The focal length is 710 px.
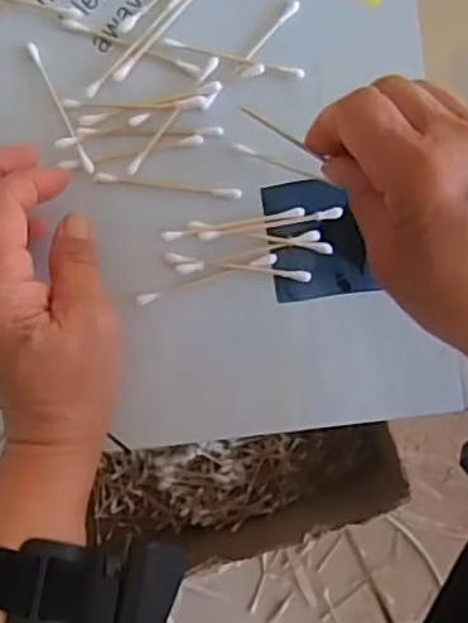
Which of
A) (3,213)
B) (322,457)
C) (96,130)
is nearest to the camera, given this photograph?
(3,213)

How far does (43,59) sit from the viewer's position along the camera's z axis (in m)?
0.347

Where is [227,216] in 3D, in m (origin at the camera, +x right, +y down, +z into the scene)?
(-0.003, -0.048, 0.354)

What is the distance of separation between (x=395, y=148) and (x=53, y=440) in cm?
18.1

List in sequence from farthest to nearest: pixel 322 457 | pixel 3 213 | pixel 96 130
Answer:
pixel 322 457, pixel 96 130, pixel 3 213

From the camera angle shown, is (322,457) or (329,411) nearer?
(329,411)

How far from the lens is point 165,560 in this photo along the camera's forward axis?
0.324 m

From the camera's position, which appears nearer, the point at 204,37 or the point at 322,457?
the point at 204,37

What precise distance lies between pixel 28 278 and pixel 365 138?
148mm

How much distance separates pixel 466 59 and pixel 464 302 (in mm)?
161

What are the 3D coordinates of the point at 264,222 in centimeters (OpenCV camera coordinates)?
(1.5, -4.5, 35.5)

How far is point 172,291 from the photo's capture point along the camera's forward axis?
13.96 inches

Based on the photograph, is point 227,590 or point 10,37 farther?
point 227,590

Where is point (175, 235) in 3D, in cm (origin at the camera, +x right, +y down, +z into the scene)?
(-2.9, -3.8, 34.6)

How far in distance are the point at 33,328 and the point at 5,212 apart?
0.166 feet

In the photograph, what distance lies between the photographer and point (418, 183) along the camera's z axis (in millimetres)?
247

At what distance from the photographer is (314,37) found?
352 millimetres

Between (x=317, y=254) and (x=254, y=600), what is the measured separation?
57.5cm

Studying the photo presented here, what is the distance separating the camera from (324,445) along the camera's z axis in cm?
75.8

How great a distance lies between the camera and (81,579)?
0.305 metres

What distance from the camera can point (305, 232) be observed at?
0.354 metres

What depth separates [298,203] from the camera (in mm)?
355
